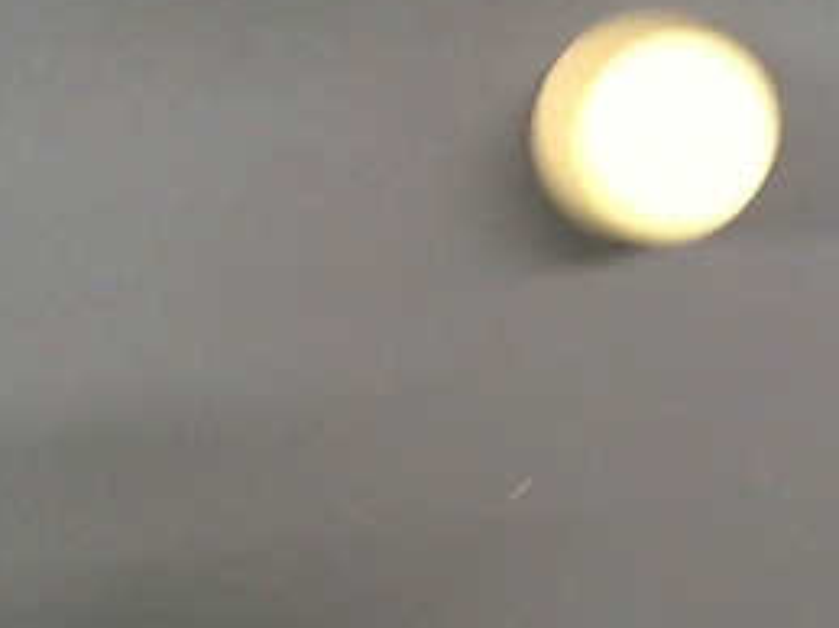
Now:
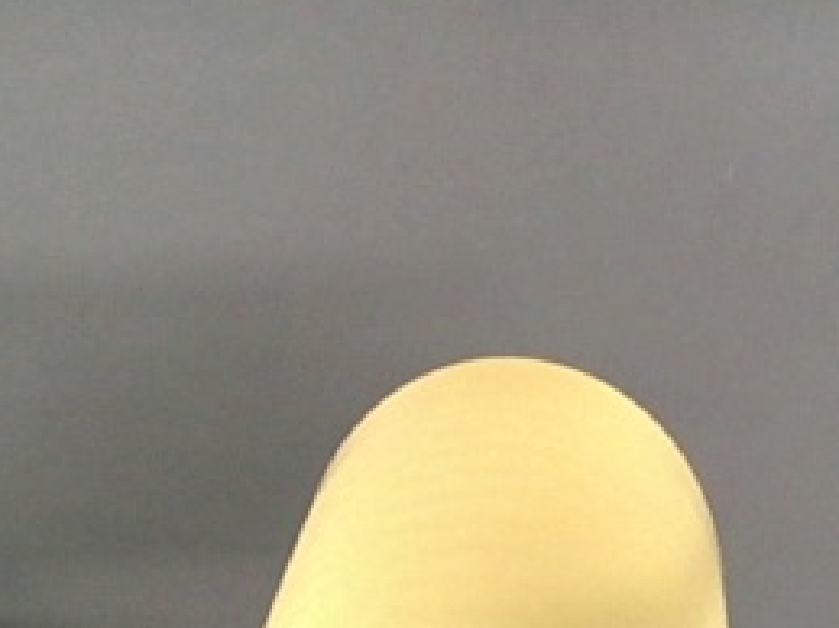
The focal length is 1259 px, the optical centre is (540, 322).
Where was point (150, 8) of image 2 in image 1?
[158, 68]
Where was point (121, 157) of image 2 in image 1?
[136, 233]
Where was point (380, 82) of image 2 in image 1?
[415, 125]
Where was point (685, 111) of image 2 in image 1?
hidden
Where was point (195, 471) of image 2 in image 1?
[242, 574]
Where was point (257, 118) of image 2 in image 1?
[284, 176]
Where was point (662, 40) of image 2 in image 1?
hidden
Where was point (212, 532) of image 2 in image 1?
out of view
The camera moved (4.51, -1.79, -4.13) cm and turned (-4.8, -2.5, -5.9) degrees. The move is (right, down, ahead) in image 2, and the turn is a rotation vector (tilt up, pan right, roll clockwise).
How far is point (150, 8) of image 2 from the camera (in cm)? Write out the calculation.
Same point in image 1: (158, 68)
Lens distortion: small
Without the rotation = (158, 68) rotated by (4.8, 2.5, 5.9) degrees = (243, -76)
Shift in x = 243 − 150 = 93 px
Pixels from centre = 243 − 540 = -297 px
Depth = (focal length × move right − pixels from centre × move ahead) ÷ shift = (1259 × 4.51 − (-297) × (-4.13)) ÷ 93 = (5678.09 − 1226.61) ÷ 93 = 4451.48 ÷ 93 = 47.9 cm
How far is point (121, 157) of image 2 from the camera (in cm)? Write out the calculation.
Same point in image 1: (136, 233)
Lens distortion: small
Without the rotation = (136, 233) rotated by (4.8, 2.5, 5.9) degrees = (208, 90)
Shift in x = 208 − 121 = 87 px
Pixels from centre = 208 − 540 = -332 px
Depth = (focal length × move right − pixels from centre × move ahead) ÷ shift = (1259 × 4.51 − (-332) × (-4.13)) ÷ 87 = (5678.09 − 1371.16) ÷ 87 = 4306.93 ÷ 87 = 49.5 cm
